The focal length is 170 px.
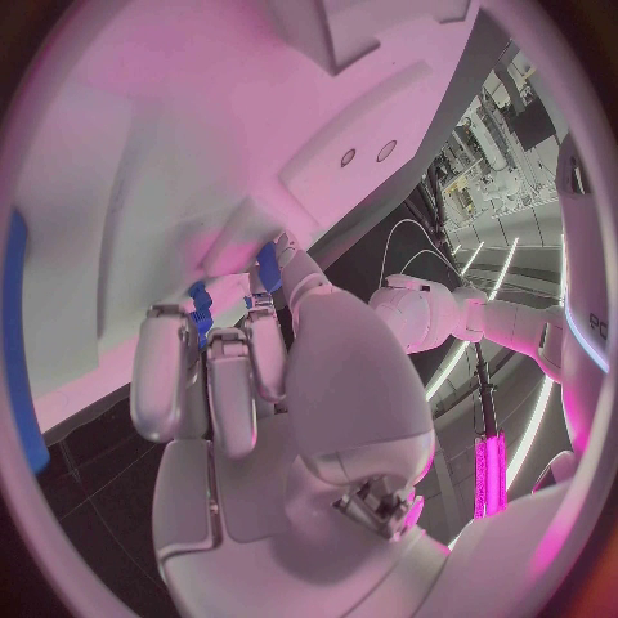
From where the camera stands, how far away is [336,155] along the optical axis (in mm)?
88

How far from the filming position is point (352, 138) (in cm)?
8.0

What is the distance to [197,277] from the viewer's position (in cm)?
10.9

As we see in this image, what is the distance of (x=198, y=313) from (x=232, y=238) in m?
0.054

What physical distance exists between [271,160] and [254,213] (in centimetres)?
2.7

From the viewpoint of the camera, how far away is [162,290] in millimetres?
87

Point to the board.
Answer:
(116, 193)

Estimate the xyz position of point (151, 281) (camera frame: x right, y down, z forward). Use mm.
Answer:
(-83, -12, 73)

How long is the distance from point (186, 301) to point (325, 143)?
131mm

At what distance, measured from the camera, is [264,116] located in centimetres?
5.0

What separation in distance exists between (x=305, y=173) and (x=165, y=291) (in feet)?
0.341

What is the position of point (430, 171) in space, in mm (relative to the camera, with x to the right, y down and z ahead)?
(453, -391, 443)

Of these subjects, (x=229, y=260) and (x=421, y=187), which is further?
(x=421, y=187)

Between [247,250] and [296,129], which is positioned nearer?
[296,129]

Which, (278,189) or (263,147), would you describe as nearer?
(263,147)

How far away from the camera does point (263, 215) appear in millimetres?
100

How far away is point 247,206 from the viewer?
0.087 m

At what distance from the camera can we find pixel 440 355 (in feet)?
3.558
